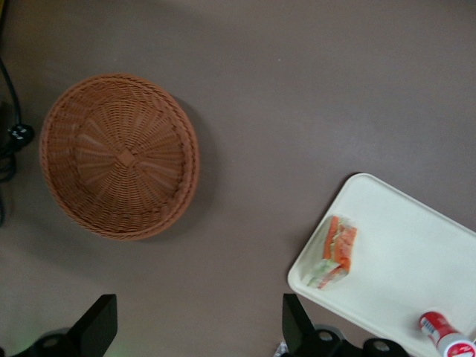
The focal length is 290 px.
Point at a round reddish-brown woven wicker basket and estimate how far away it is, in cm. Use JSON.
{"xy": [120, 148], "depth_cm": 53.3}
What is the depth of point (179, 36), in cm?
50.8
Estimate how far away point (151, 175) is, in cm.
53.6
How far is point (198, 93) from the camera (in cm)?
51.9
